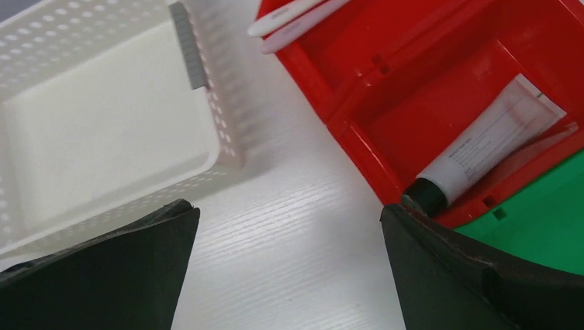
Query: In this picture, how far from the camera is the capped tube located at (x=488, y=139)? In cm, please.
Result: 25.1
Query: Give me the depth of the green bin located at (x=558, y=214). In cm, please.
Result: 27.0
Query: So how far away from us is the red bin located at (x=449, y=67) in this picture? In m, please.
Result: 0.291
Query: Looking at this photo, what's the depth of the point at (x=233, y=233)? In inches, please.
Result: 13.0
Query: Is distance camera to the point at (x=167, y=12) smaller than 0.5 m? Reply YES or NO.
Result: YES
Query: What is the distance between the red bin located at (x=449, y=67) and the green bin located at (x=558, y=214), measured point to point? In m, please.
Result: 0.152
